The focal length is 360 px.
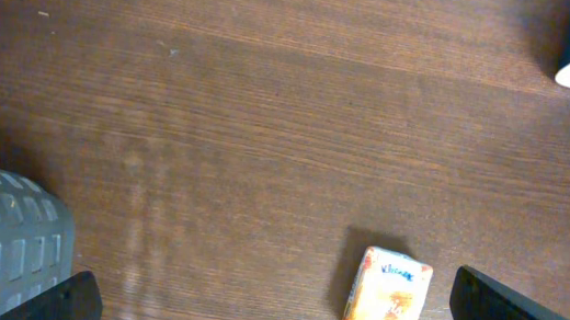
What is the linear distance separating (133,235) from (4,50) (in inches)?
8.34

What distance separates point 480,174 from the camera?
0.328m

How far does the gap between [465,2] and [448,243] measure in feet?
0.760

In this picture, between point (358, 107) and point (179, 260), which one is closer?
point (179, 260)

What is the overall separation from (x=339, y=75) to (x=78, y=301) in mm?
293

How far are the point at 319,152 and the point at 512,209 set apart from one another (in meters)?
0.184

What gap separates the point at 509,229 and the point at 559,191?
0.061m

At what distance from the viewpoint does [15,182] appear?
252mm

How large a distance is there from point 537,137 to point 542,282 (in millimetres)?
132

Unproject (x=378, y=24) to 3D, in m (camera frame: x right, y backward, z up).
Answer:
(0.090, -0.342, 0.129)

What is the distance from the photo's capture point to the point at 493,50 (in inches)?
13.51

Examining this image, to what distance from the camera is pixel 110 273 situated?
11.98 inches

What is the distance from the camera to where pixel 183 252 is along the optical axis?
0.309 metres

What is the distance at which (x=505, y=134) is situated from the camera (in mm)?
333

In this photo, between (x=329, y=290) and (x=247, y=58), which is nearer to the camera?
(x=329, y=290)

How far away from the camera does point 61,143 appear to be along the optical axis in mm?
317

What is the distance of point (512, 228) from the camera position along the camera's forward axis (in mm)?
323

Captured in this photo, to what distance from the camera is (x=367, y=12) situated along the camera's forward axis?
13.51 inches

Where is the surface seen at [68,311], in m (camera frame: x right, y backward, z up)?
(-0.050, -0.079, -0.035)

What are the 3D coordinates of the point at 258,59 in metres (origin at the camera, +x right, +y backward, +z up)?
(-0.025, -0.334, 0.094)
